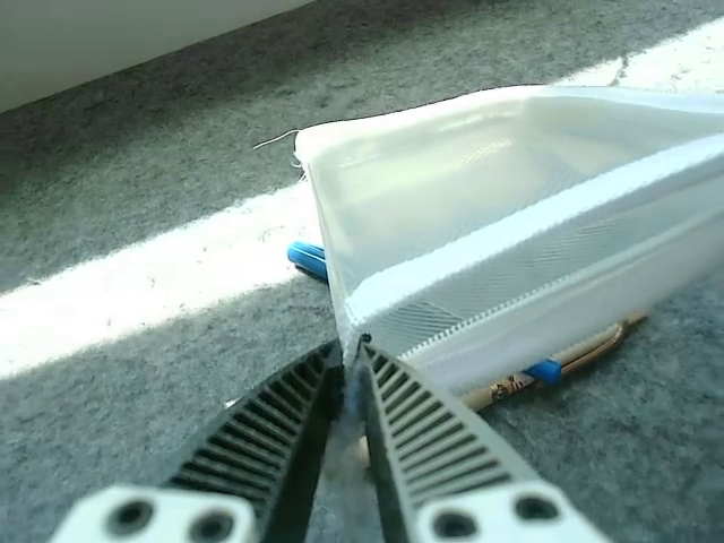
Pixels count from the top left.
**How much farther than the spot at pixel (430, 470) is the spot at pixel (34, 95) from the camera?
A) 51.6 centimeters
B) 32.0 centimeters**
B)

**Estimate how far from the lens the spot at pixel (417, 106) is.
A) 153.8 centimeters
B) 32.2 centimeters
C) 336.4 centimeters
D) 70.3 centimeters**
B)

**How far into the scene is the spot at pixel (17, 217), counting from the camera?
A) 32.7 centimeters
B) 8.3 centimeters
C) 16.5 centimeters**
A)

